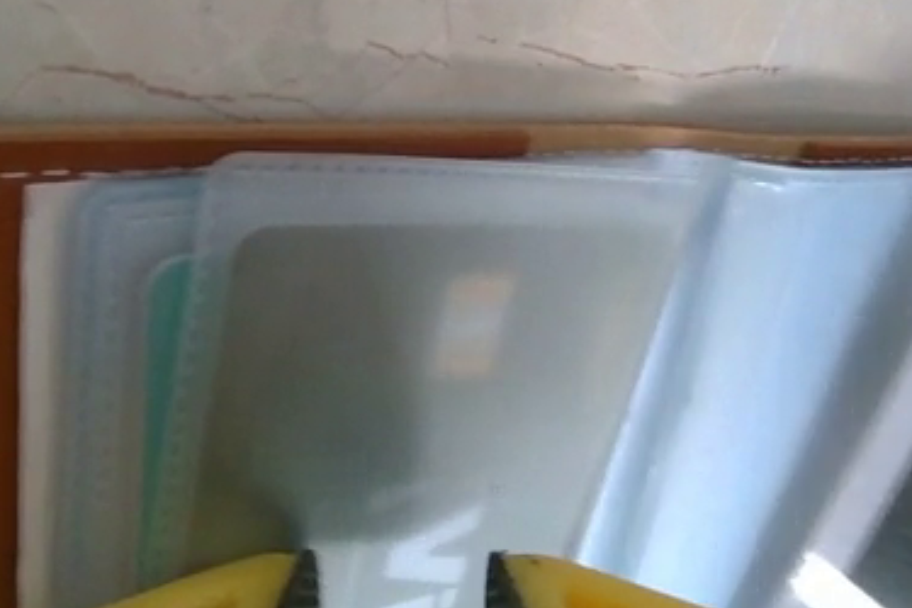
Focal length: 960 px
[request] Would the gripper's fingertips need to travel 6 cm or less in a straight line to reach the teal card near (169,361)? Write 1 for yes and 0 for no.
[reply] 1
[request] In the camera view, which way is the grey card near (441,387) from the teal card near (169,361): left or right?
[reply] right
